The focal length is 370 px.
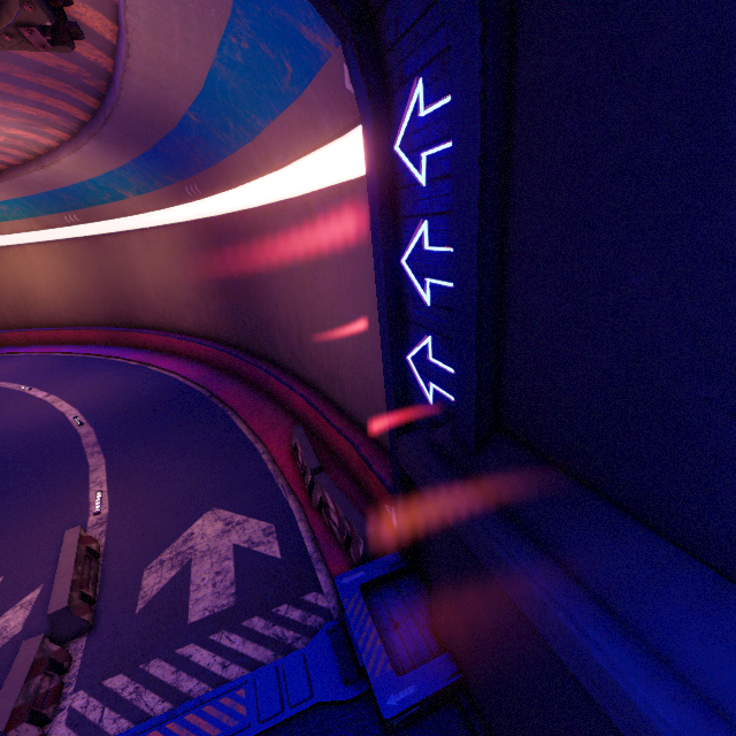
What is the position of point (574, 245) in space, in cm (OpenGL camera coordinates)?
(154, 91, -274)

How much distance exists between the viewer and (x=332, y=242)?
356 inches

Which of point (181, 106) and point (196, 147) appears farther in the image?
point (196, 147)

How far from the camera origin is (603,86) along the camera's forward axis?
2.31 metres

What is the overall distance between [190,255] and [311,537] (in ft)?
54.4

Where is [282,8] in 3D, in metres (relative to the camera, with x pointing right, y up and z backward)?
(-1.29, 5.41, -5.54)

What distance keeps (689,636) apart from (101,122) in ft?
62.8

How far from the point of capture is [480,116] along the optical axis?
296cm

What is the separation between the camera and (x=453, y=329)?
3980 millimetres

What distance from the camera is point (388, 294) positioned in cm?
545

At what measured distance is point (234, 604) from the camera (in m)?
7.50

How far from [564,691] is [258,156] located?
1253 cm

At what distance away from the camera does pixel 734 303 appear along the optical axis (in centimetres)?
195

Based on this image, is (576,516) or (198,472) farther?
(198,472)

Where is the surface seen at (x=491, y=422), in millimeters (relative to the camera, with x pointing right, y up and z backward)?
(1373, -607, -4086)

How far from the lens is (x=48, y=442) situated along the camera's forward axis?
1470 cm

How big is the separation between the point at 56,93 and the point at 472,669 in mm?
19323

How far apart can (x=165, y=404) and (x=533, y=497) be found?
57.2 ft

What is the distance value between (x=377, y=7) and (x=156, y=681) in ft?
33.9

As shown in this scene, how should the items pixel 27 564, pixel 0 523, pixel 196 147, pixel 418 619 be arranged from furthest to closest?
1. pixel 196 147
2. pixel 0 523
3. pixel 27 564
4. pixel 418 619

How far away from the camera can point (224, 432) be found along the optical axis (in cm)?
1402

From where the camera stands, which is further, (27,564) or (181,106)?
(181,106)

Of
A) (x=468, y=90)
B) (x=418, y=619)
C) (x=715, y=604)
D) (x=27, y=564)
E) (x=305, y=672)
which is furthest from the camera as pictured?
(x=27, y=564)
